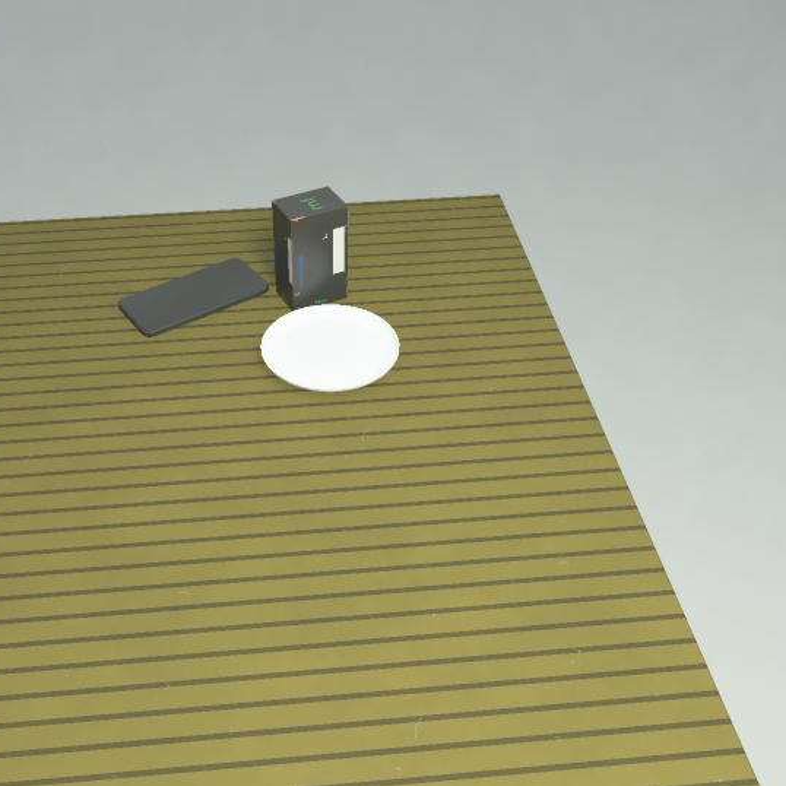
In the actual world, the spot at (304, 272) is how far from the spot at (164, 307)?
0.149 m
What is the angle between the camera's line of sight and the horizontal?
40°
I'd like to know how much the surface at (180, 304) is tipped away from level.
0°
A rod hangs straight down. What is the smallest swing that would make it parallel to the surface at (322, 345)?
90°
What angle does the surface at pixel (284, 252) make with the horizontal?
90°
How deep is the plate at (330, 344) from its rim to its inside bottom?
0.009 m
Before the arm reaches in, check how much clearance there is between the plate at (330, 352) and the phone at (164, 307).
0.056 m
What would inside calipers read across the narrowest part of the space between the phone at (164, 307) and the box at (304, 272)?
0.008 m
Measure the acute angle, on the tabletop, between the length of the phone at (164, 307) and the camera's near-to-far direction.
51°
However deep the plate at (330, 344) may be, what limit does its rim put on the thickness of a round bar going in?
0.131 m
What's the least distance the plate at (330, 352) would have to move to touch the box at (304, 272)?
0.010 m
